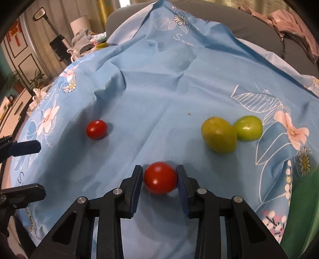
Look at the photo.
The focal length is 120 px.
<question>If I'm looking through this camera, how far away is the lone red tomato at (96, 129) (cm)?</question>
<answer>15 centimeters</answer>
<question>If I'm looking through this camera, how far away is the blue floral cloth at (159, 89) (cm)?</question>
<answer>19 centimeters</answer>
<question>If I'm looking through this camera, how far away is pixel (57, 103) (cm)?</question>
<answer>21 centimeters</answer>
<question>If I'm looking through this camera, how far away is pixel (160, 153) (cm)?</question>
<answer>14 centimeters</answer>
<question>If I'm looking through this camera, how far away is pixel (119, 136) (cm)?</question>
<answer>16 centimeters</answer>
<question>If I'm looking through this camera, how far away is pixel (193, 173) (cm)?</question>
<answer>12 centimeters</answer>
